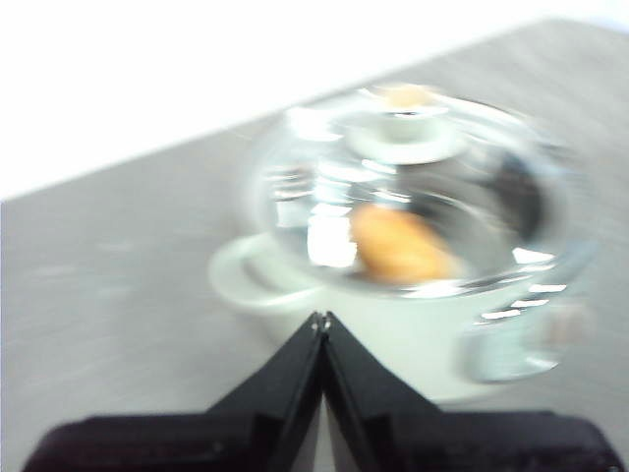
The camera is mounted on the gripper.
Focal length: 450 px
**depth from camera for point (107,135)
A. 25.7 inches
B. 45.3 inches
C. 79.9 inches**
A

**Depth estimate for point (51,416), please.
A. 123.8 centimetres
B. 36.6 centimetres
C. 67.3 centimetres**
B

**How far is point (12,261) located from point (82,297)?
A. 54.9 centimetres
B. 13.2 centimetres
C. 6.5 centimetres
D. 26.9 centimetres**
B

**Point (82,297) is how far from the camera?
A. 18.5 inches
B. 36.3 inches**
A

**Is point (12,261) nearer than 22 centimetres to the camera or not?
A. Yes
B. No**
B

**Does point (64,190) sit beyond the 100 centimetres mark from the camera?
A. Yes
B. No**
B

